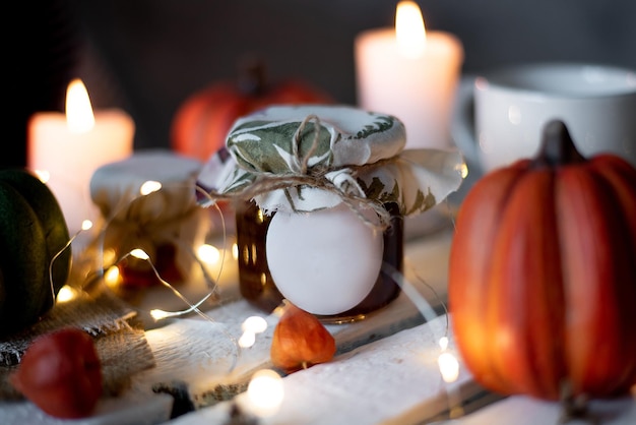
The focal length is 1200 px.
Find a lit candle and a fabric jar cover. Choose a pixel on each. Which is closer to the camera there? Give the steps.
Lit candle: at (76, 150), depth ~ 61.0 cm
Fabric jar cover: at (327, 162), depth ~ 45.5 cm
Comparison: 45.5 < 61.0
Closer: fabric jar cover
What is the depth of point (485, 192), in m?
0.417
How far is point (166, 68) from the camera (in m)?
0.890
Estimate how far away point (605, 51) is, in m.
0.800
